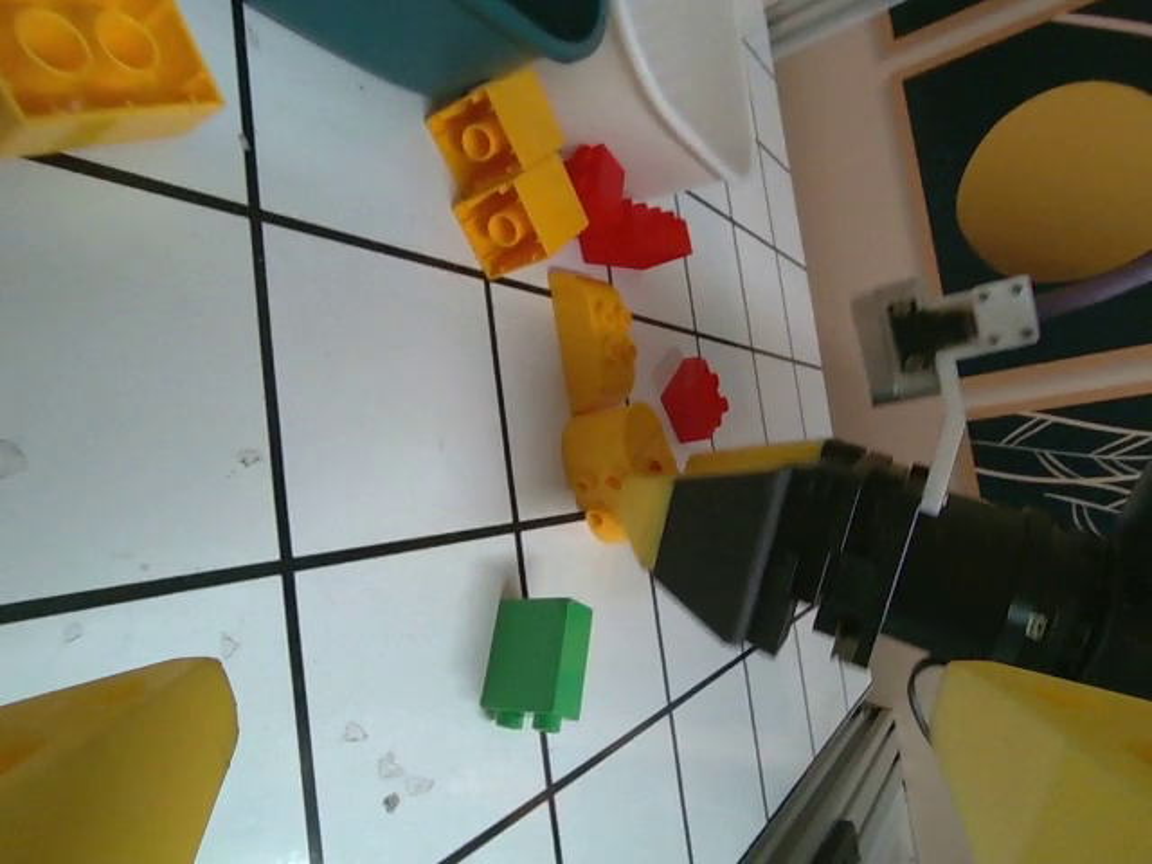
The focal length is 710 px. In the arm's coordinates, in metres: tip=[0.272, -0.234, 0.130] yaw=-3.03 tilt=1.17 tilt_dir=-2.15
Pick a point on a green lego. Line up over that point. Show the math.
Green lego: at (537, 657)
Where the gripper would land: (135, 686)
Gap right in the image ≈ 0.118 m
Gap up in the image ≈ 0.009 m
Image right, in the arm's axes = (cos(yaw), sin(yaw)) = (cos(-3.03), sin(-3.03)) = (-0.994, -0.111)
Image up, in the arm's axes = (-sin(yaw), cos(yaw)) = (0.111, -0.994)
Move = gap right × image right + gap up × image up = 0.118 × (-0.994, -0.111) + 0.009 × (0.111, -0.994) = (-0.116, -0.022) m
Goal = tip + move = (0.272, -0.234) + (-0.116, -0.022) = (0.156, -0.256) m
Distance to move = √((-0.116)² + (-0.022)²) = 0.118 m
Lined up before the move (within 0.02 m)? 0.118 ≥ 0.02, so no
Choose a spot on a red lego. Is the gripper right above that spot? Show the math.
Red lego: at (693, 404)
Where the gripper would land: (135, 686)
Gap right in the image ≈ 0.257 m
Gap up in the image ≈ 0.144 m
Image right, in the arm's axes = (cos(yaw), sin(yaw)) = (cos(-3.03), sin(-3.03)) = (-0.994, -0.111)
Image up, in the arm's axes = (-sin(yaw), cos(yaw)) = (0.111, -0.994)
Move = gap right × image right + gap up × image up = 0.257 × (-0.994, -0.111) + 0.144 × (0.111, -0.994) = (-0.239, -0.172) m
Goal = tip + move = (0.272, -0.234) + (-0.239, -0.172) = (0.033, -0.406) m
Distance to move = √((-0.239)² + (-0.172)²) = 0.294 m
Lined up (within 0.02 m)? 0.294 ≥ 0.02, so no
